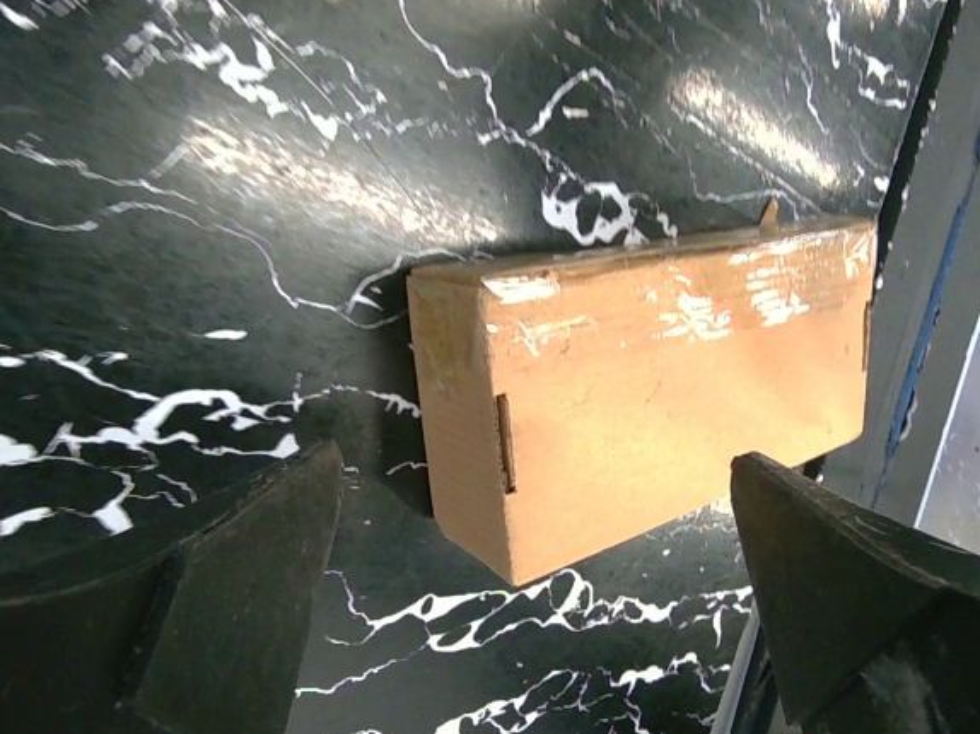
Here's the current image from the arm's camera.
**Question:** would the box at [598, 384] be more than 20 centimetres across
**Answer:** no

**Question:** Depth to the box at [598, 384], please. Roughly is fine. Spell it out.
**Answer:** twenty centimetres

